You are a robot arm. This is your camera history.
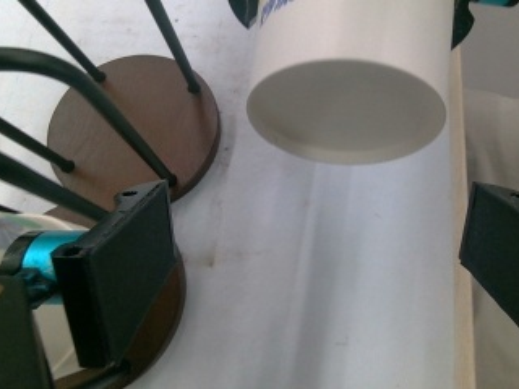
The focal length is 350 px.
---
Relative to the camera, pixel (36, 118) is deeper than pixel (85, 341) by 181 millimeters.
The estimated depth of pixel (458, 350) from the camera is 182 millimeters.
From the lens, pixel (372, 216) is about 208 millimeters away.
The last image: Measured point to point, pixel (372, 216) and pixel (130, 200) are 155 millimeters apart.
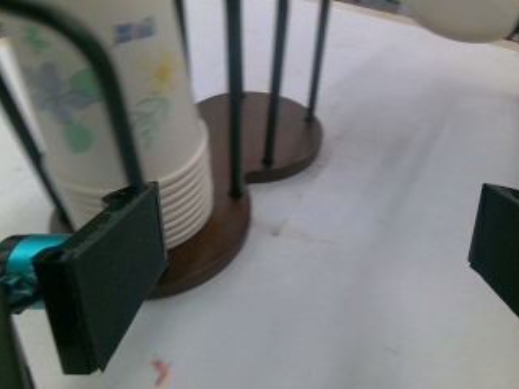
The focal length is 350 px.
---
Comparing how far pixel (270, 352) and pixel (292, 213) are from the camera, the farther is pixel (292, 213).
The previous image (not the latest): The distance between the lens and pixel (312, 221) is 210 millimeters.
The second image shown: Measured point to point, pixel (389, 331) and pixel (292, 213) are 88 millimeters apart.
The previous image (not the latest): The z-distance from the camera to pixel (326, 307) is 193 millimeters.
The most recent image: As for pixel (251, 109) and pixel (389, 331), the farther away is pixel (251, 109).
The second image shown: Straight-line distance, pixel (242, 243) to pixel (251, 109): 136 millimeters.
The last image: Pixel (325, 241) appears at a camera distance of 203 millimeters.
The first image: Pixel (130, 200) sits 90 millimeters from the camera.
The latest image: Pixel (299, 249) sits 198 millimeters from the camera.
